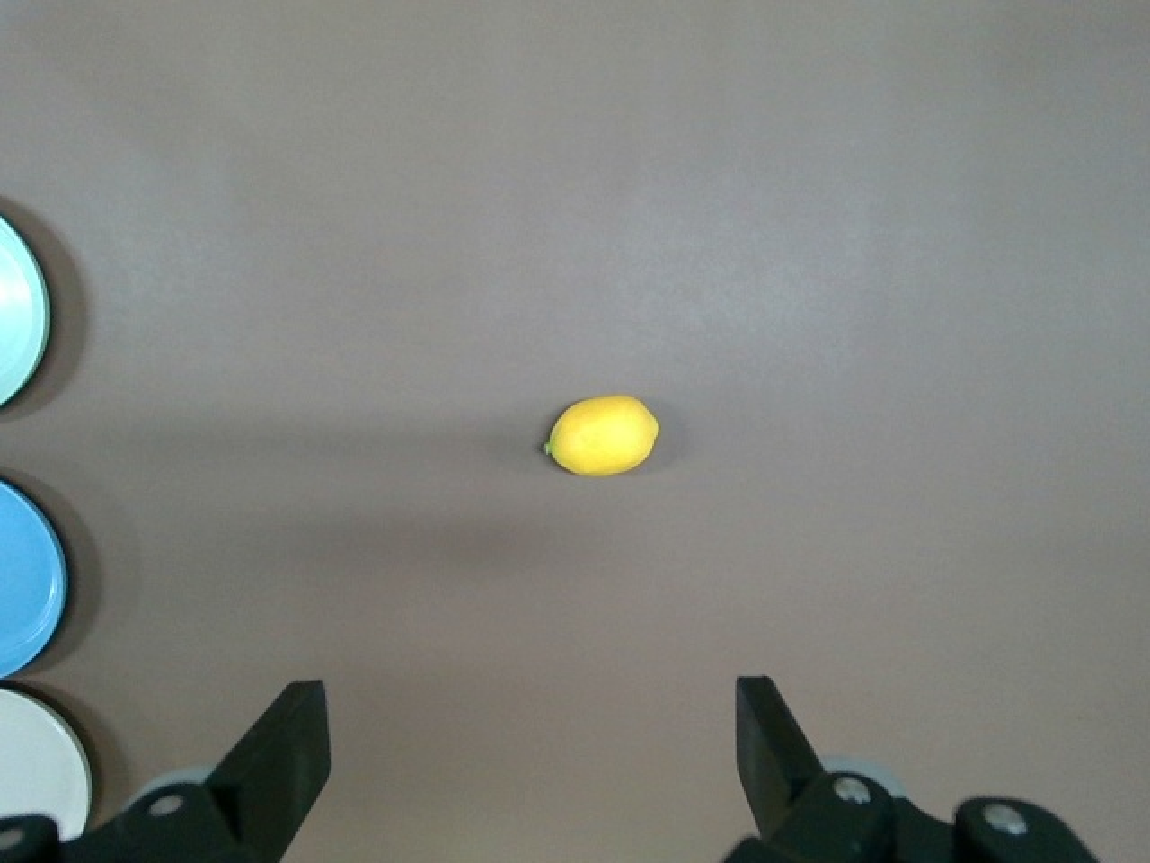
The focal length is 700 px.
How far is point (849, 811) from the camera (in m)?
0.099
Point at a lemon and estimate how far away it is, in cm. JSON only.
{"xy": [604, 435], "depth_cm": 53.2}
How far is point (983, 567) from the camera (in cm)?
59.0
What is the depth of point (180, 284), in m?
0.577
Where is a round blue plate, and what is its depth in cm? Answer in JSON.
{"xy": [33, 574], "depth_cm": 59.4}
